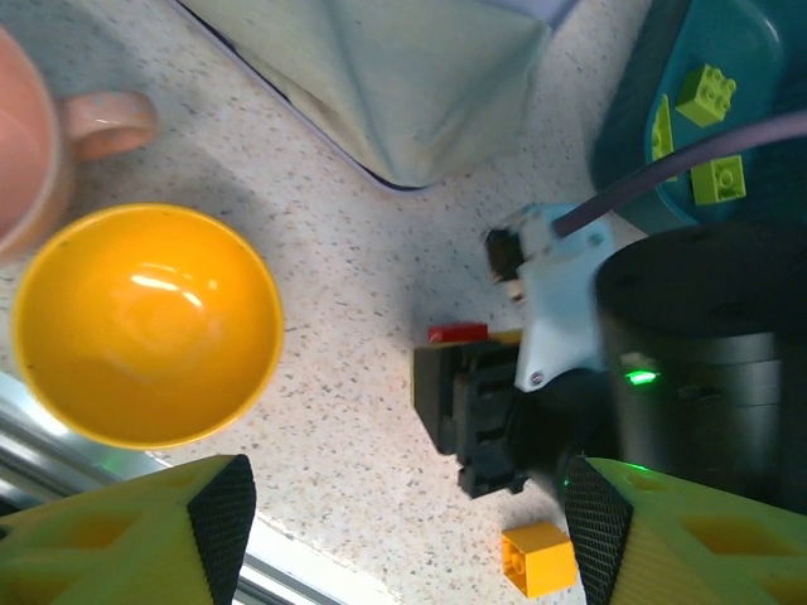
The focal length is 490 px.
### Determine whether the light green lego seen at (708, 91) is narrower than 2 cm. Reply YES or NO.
NO

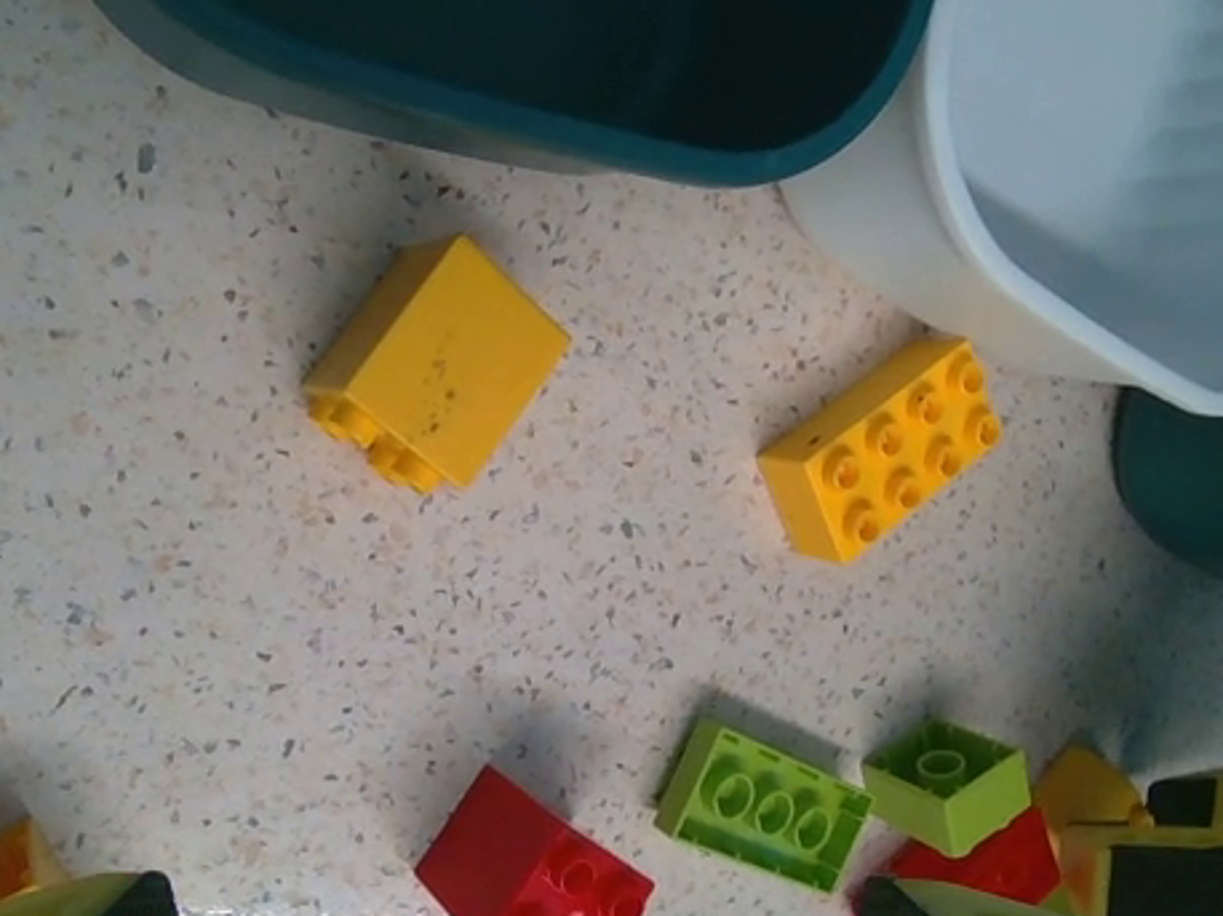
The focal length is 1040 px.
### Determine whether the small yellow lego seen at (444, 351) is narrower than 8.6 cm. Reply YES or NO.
YES

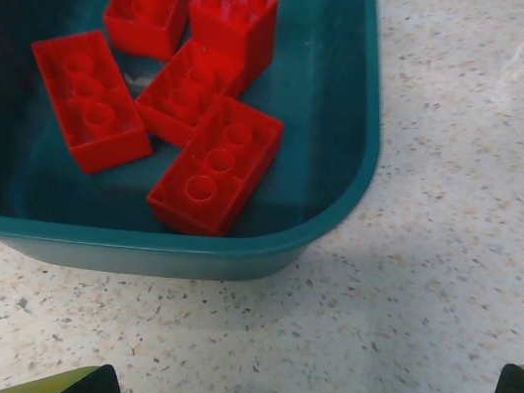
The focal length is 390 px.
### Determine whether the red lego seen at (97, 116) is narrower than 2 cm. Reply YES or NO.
NO

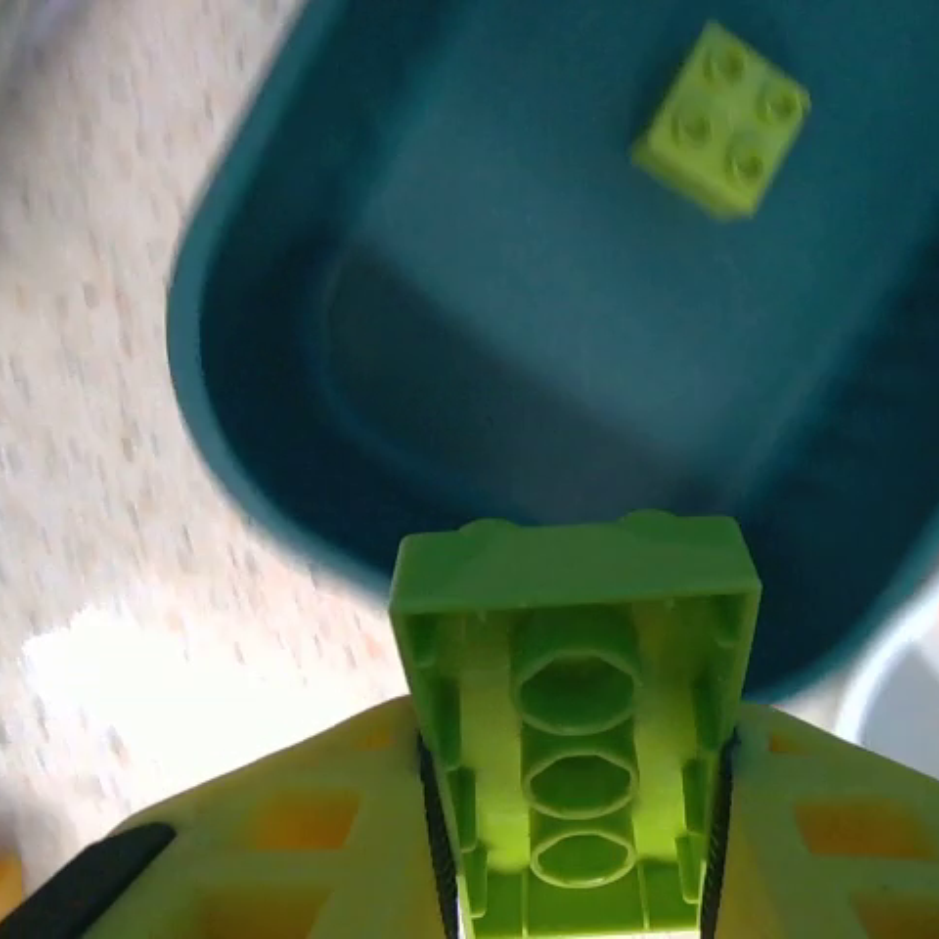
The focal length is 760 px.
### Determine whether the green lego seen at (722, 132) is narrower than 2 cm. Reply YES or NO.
NO

